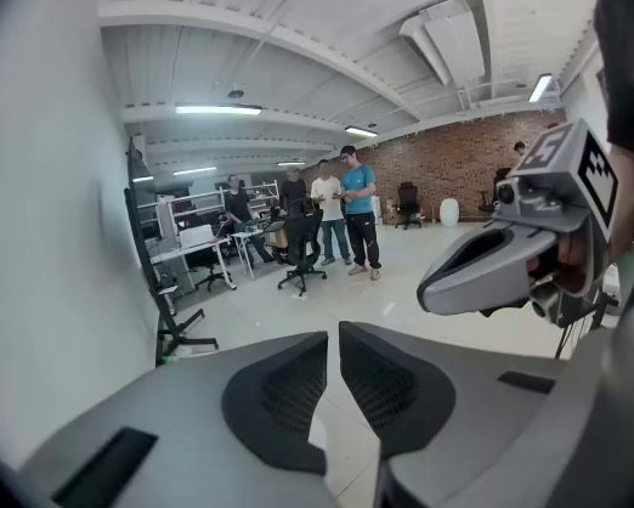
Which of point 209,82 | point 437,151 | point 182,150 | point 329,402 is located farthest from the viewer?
point 437,151

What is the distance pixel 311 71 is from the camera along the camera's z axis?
5.840ft

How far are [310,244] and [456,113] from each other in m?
4.741

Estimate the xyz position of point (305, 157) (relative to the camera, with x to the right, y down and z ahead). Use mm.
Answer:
(-434, -3339, 5819)

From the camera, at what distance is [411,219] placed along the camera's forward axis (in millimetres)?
4319

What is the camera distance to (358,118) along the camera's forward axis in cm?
360.3

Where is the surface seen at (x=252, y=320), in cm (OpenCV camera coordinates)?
(-67.0, 68.9, 181.9)

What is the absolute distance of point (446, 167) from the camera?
11.980 ft

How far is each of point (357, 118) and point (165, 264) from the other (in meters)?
4.855

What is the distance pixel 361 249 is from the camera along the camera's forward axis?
7.514 feet

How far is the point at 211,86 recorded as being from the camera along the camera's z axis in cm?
165.7

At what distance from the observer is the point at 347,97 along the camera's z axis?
261.7 centimetres

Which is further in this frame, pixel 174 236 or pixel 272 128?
pixel 272 128

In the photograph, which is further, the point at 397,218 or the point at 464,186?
the point at 397,218

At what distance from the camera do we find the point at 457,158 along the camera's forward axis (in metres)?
3.381

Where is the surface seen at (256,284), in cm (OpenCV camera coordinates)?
(-89.8, 47.1, 269.3)

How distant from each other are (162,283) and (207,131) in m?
3.431

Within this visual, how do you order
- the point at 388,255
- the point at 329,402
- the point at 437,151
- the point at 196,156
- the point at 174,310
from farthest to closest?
the point at 196,156, the point at 437,151, the point at 388,255, the point at 174,310, the point at 329,402

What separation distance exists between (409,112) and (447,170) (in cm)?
176.7

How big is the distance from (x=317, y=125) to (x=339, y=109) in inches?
24.68

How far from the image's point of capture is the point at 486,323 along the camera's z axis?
40.06 inches

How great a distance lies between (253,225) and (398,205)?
3924mm

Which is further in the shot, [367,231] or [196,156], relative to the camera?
[196,156]
